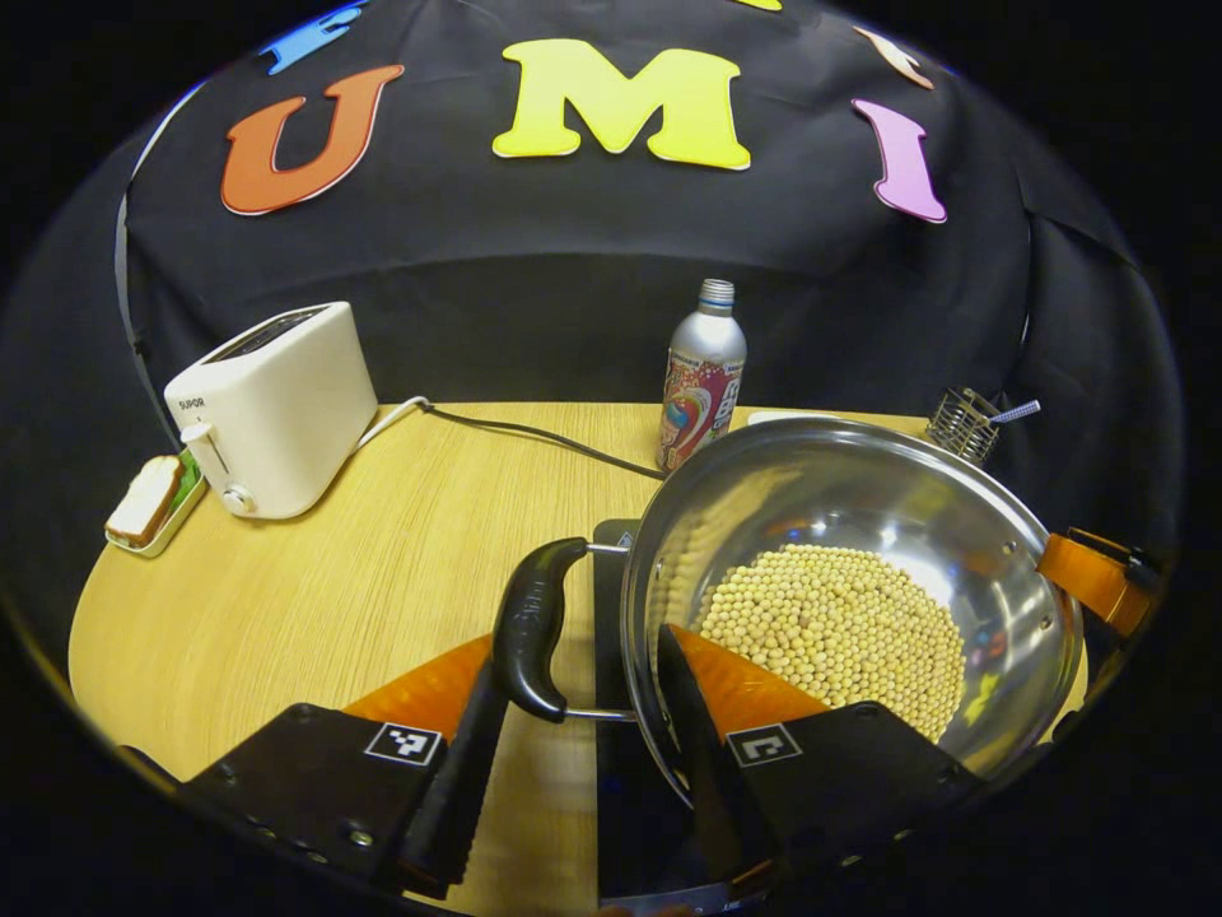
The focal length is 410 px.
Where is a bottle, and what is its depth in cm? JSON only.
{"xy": [703, 377], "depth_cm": 28.2}
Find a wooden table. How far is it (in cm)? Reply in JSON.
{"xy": [321, 600], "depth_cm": 22.0}
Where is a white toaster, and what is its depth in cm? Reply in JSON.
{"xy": [275, 409], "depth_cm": 23.7}
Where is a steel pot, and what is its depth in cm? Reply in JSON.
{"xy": [905, 510], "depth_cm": 21.5}
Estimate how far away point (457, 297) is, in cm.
47.7
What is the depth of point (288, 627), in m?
0.197
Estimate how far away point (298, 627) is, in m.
0.198
